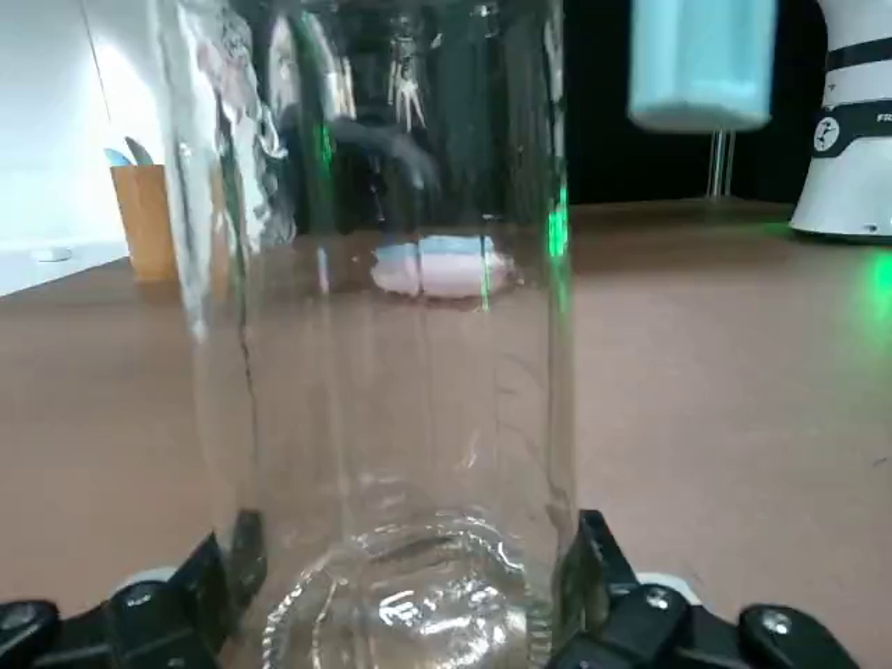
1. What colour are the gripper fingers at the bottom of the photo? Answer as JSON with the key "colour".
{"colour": "black"}
2. Should the end effector go left or right so it's aligned with the point seen at (700, 63)? Tell me briefly.
Pretty sure it's right.
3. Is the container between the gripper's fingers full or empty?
It looks empty.
4. how far do I still have to push forward to be even with the point seen at (700, 63)
Tell me briefly.
Close to 131 mm.
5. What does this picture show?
A black robotic gripper holds a clear glass container above a brown tabletop, with a wooden utensil holder and part of a white robot in the background.
6. Give the up/down error between the gripper's forward axis and the point seen at (700, 63), measured in the wrist camera view. Tell me briefly.
I'd say 172 mm up.
